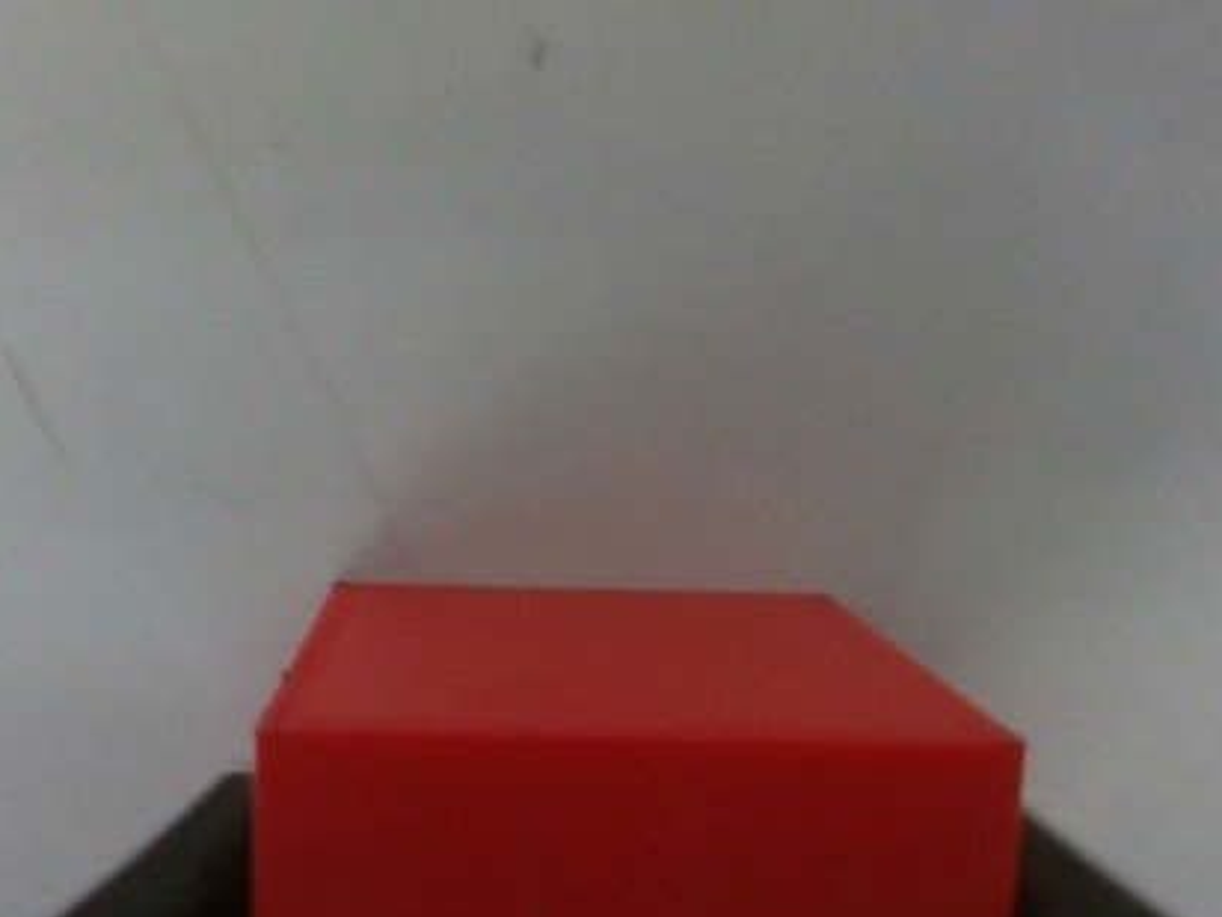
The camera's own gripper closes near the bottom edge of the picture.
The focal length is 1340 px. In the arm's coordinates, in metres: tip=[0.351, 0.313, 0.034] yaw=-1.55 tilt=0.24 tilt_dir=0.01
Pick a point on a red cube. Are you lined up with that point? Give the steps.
Red cube: at (639, 817)
Where the gripper would land: (591, 890)
Gap right in the image ≈ 0.001 m
Gap up in the image ≈ 0.016 m
Image right, in the arm's axes = (cos(yaw), sin(yaw)) = (cos(-1.55), sin(-1.55)) = (0.021, -1.000)
Image up, in the arm's axes = (-sin(yaw), cos(yaw)) = (1.000, 0.021)
Move = gap right × image right + gap up × image up = 0.001 × (0.021, -1.000) + 0.016 × (1.000, 0.021) = (0.016, -0.001) m
Goal = tip + move = (0.351, 0.313) + (0.016, -0.001) = (0.367, 0.312) m
Length of the move = √(0.016² + (-0.001)²) = 0.016 m
Lined up (within 0.02 m)? 0.016 < 0.02, so yes
